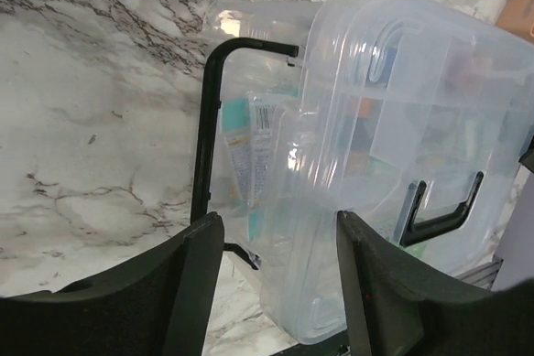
[INFO] L/R offset to the black handle at column 416, row 232: right 0.075 m
[INFO] the black handle at column 416, row 232 distance along gripper axis: 0.021 m
